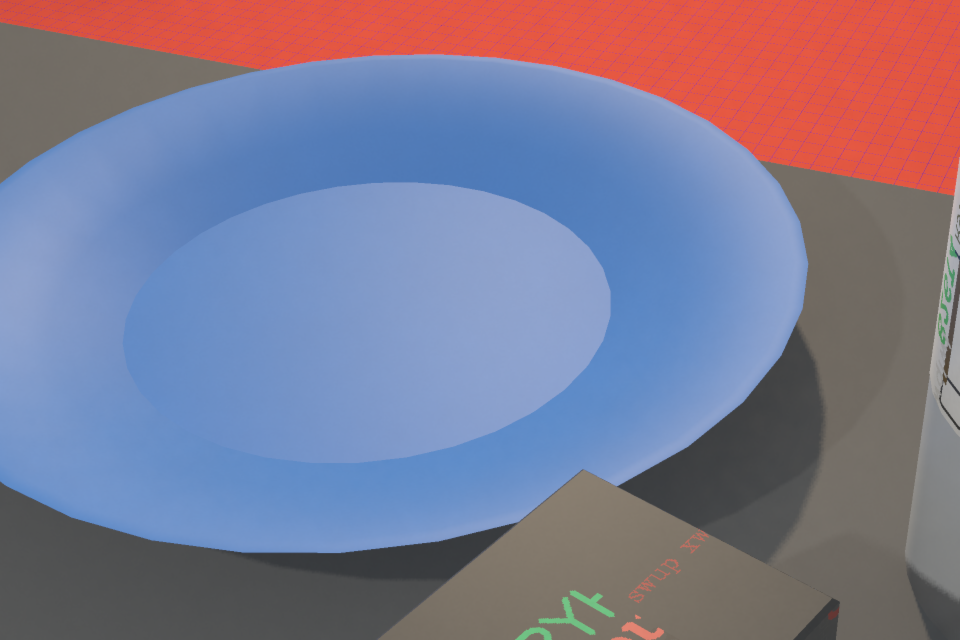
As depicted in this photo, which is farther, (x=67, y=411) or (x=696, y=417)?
(x=67, y=411)

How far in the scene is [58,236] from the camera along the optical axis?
1.169 ft

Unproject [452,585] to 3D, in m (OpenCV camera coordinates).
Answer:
(-0.004, 0.037, 0.221)

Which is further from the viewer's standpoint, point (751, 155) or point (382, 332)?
point (751, 155)

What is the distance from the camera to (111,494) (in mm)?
276

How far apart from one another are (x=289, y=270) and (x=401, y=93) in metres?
0.069

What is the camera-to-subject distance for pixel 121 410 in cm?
31.1

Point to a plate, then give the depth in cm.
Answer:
[379, 301], 34.3 cm

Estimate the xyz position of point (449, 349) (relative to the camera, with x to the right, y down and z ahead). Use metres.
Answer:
(-0.006, 0.006, 0.327)

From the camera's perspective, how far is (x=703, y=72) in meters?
2.266

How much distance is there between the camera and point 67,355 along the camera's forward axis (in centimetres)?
32.5

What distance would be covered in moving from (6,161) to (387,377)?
150 millimetres

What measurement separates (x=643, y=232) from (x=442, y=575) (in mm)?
107

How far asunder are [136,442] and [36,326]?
0.153ft

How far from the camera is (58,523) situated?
0.296 m

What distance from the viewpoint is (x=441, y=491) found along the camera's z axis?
27.7 centimetres

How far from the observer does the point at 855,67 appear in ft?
7.393

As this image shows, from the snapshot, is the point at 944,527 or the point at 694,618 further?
the point at 944,527
